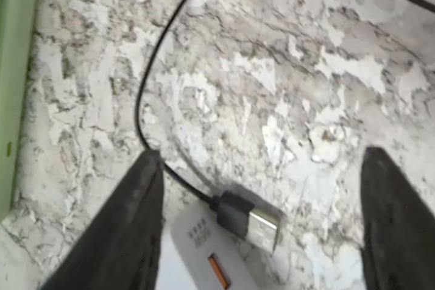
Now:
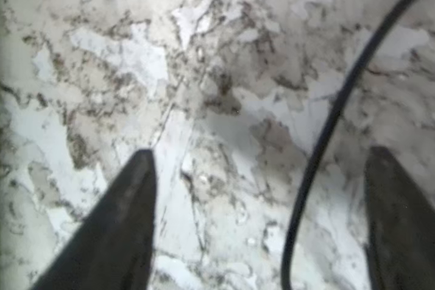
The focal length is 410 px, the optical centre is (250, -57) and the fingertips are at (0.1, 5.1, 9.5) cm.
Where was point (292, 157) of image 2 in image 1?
[156, 64]
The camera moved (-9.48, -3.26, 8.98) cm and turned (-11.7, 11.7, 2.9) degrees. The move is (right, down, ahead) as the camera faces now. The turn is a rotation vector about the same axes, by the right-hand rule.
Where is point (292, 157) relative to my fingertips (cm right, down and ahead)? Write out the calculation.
Match in image 1: (156, 64)
Lens distortion: small
Without the rotation = (156, 64) rotated by (11.7, -11.7, -2.9) degrees = (72, -11)
Parallax in x = 72 − 292 = -220 px
Pixels from centre = 72 − 250 = -178 px
Depth = (focal length × move right − pixels from centre × move ahead) ÷ parallax = (410 × (-9.48) − (-178) × 8.98) ÷ (-220) = (-3886.8 − (-1598.44)) ÷ (-220) = -2288.36 ÷ (-220) = 10.4 cm
Right of the camera ≈ 1.1 cm
Down from the camera ≈ 5.1 cm
From the fingertips = (right, down, depth) − fingertips = (1.1, 5.1, 10.4) − (0.1, 5.1, 9.5) = (1.0, 0.0, 0.9) cm
Is that point where the fingertips would close? maybe
